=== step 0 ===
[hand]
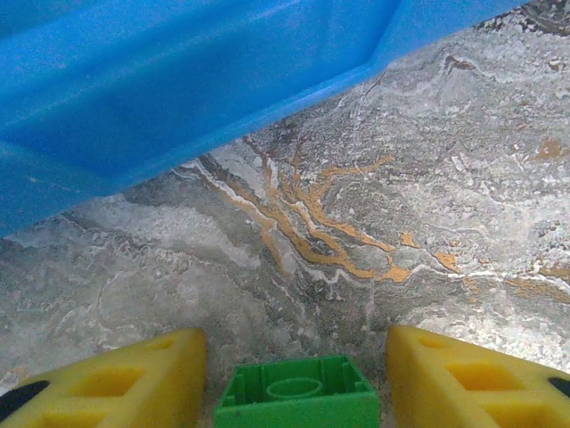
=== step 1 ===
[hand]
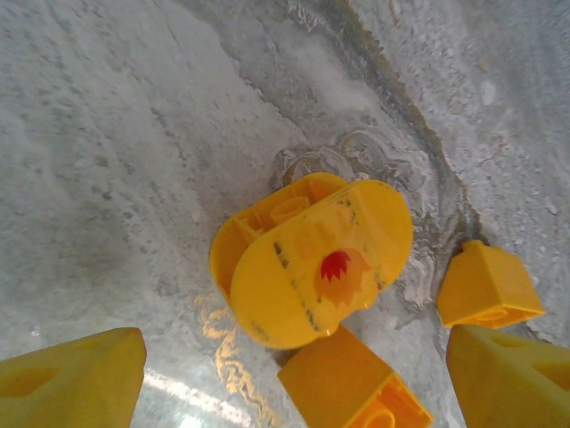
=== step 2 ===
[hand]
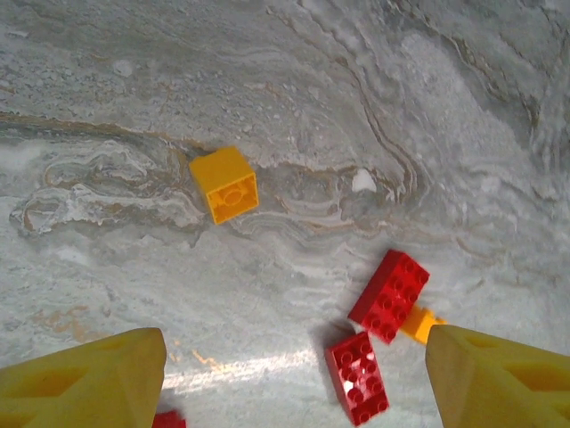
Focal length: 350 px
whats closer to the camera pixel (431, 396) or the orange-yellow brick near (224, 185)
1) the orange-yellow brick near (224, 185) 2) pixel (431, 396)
1)
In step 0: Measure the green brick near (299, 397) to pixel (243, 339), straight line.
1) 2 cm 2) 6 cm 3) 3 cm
3)
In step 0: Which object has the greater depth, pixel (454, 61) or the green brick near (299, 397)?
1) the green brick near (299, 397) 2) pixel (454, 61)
2)
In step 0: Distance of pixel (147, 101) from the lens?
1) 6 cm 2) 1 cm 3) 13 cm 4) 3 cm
1)
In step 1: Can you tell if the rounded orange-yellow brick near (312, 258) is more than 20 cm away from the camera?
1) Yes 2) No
2)
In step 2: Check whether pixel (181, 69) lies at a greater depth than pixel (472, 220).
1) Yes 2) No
2)
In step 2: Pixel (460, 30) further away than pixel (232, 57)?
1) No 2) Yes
2)
